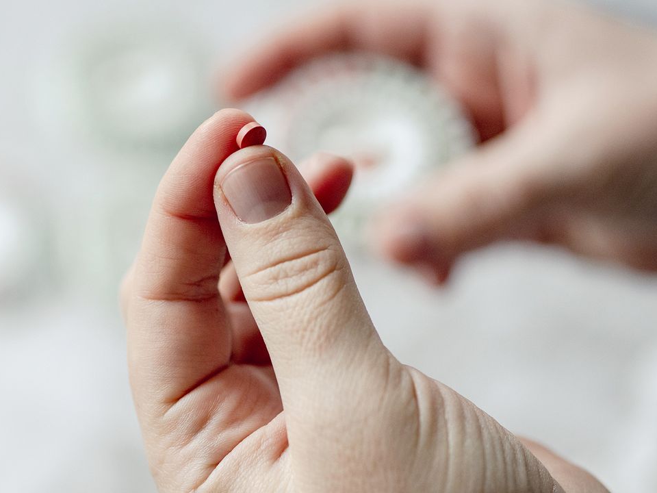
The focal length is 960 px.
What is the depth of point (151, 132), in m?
0.314
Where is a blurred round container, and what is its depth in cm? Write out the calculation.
Location: (365, 124)
Edge pixels: (248, 102), (470, 147)
Size in the image = √((470 − 248)² + (147 − 102)²) = 227 px
True size ≈ 7.0 cm
Distance from the camera = focal length × true size ÷ size in the image = 960 × 7.0 ÷ 227 = 29.6 cm
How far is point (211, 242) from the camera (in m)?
0.175
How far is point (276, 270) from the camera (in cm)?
15.5
